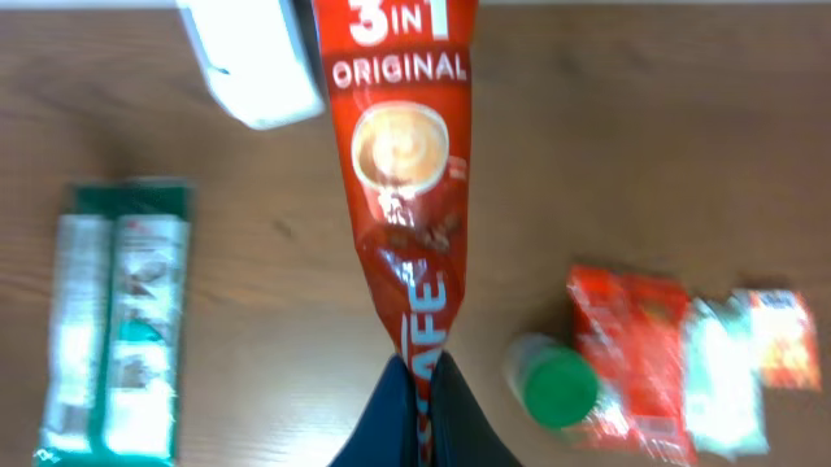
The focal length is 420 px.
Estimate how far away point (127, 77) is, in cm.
48.5
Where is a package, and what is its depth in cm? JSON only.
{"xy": [111, 414], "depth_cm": 43.1}
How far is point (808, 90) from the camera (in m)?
0.45
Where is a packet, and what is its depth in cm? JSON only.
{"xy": [777, 309], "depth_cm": 42.3}
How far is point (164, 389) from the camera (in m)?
0.43
